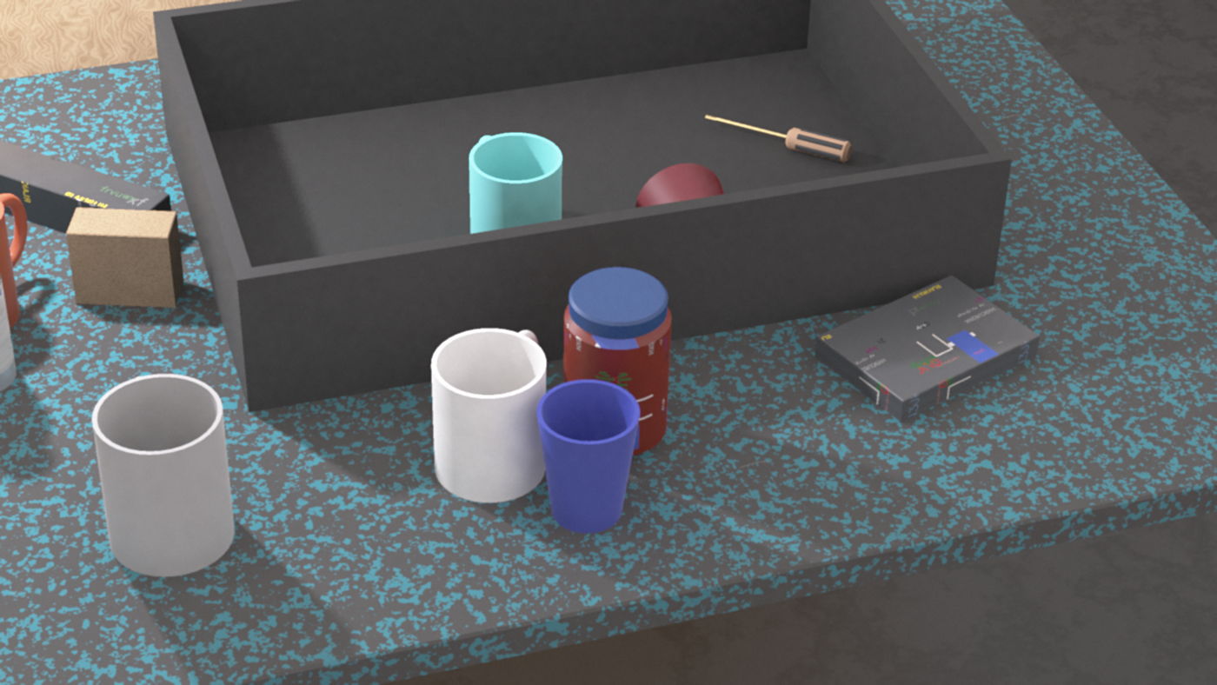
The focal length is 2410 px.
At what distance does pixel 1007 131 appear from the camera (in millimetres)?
2115

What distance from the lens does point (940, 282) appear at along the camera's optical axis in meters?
1.895

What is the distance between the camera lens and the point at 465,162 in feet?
6.733

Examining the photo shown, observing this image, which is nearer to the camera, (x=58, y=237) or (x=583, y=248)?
(x=583, y=248)

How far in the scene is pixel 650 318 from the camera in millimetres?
1679

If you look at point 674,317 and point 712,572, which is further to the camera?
point 674,317

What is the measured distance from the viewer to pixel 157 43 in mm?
2016

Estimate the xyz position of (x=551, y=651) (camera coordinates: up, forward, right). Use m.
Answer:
(-0.344, 2.683, -0.063)

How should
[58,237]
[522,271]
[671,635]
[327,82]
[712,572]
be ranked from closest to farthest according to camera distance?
[712,572] < [522,271] < [58,237] < [327,82] < [671,635]

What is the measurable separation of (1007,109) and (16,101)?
0.876 meters

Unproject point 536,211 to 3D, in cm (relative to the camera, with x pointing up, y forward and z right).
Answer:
(10.2, 188.3, -5.6)

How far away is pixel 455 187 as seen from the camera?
6.633 feet

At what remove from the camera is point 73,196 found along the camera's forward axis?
1934mm

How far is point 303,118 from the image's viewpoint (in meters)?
2.103

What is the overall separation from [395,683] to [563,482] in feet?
3.424

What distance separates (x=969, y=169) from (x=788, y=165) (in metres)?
0.243

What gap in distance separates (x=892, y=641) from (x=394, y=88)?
96.0 cm
